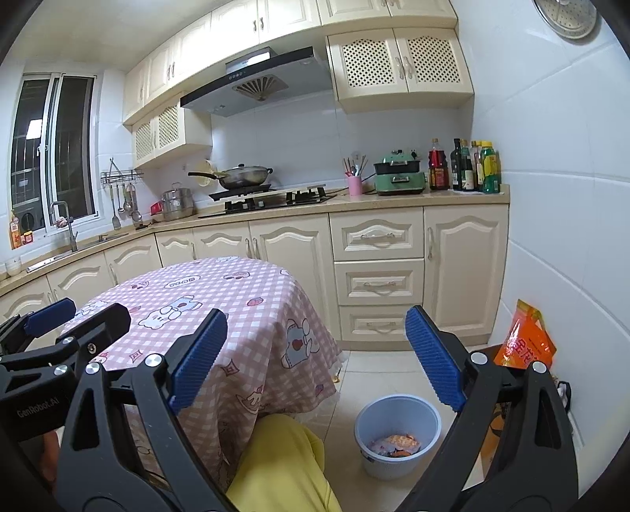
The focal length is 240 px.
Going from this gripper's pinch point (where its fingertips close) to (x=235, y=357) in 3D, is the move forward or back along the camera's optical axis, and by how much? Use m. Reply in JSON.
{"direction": "forward", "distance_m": 0.142}

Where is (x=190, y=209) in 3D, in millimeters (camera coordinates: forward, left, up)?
(1778, 1023, 269)

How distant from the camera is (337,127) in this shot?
1.448 metres

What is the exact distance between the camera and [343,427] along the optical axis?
748mm

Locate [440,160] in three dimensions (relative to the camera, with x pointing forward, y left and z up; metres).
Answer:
(1.130, -0.663, 0.440)

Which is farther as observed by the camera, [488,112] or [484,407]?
[488,112]

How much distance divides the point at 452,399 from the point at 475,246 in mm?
1046

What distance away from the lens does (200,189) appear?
1844 mm

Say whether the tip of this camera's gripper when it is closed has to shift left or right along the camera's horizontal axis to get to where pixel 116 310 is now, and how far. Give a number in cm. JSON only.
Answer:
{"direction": "left", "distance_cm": 11.1}

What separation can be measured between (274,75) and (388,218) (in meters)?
0.983

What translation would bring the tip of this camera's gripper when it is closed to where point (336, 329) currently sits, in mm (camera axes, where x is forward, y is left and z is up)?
(1062, -100, -410)

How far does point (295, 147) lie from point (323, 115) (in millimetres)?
286

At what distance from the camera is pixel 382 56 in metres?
0.985

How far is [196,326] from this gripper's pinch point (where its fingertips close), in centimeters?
28.6

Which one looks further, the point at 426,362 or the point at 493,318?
the point at 493,318

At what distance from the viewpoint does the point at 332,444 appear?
671mm

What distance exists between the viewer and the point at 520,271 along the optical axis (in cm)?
72.0

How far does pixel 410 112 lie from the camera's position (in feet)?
4.239

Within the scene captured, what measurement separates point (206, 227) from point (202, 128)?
3.011ft

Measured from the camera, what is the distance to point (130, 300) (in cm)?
43.0

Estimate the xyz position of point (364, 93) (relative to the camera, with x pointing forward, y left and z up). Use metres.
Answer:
(1.077, -0.246, 0.772)

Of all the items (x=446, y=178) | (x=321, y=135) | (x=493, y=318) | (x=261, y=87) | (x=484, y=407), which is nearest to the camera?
(x=484, y=407)

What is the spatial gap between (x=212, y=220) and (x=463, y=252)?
1232mm

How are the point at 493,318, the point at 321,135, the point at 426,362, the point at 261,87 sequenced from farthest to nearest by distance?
1. the point at 321,135
2. the point at 261,87
3. the point at 493,318
4. the point at 426,362

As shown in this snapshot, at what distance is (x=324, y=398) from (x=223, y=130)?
1.881 metres

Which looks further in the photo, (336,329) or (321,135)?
(321,135)

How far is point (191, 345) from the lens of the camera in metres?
0.076
